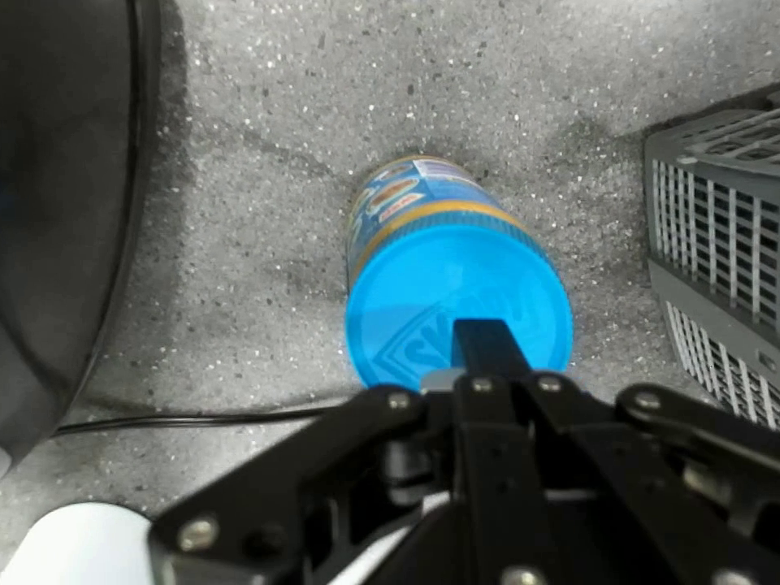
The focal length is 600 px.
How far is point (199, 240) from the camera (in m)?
0.306
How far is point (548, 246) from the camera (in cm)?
31.9
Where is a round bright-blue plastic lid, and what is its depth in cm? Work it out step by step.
Position in the image: (451, 293)
Opposite edges: (346, 318), (563, 288)
Apparent span = √((563 - 346)² + (318 - 288)²) = 219 px
Actual span ≈ 6.8 cm
Distance = focal length · actual span / apparent span = 600 · 6.8 / 219 = 18.6 cm
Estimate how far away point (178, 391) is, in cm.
34.0
